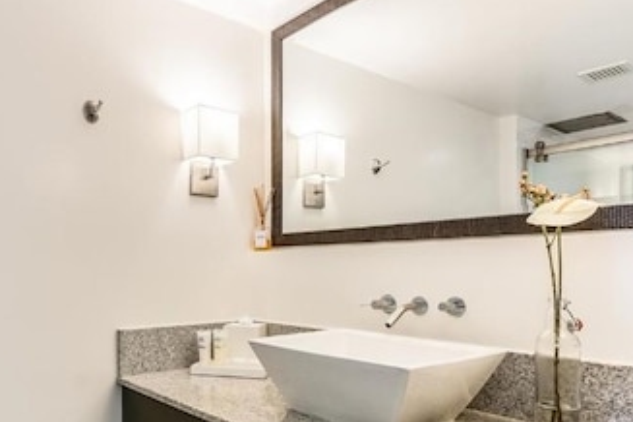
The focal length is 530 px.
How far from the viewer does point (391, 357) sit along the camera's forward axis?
1.46 metres

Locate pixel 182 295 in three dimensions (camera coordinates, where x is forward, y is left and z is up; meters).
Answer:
(1.82, 0.48, -0.30)

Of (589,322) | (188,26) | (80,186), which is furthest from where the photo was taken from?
(188,26)

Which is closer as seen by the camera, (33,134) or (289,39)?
(33,134)

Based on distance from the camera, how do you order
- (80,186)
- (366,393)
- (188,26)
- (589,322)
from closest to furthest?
(366,393), (589,322), (80,186), (188,26)

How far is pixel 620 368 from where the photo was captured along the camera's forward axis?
1229 mm

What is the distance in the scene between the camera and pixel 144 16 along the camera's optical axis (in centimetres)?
179

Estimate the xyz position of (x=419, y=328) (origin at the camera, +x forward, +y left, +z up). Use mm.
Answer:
(1599, -283, -345)

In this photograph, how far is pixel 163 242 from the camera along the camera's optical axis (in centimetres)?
177

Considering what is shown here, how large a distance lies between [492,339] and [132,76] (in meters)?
1.35

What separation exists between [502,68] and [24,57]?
4.40 ft

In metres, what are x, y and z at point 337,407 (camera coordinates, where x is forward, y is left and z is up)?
(1.16, -0.04, -0.43)

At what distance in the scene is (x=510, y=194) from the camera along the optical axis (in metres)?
1.47

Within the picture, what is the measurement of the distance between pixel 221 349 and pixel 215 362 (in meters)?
0.06

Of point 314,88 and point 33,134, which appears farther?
point 314,88

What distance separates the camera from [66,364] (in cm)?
149

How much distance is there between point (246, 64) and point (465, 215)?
3.47 ft

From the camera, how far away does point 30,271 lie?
4.70ft

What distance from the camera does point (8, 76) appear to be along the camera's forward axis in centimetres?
144

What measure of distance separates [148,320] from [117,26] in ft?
3.22

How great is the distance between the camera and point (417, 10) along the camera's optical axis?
1722 mm

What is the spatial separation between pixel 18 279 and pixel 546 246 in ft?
4.57

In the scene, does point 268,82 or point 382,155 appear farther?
point 268,82
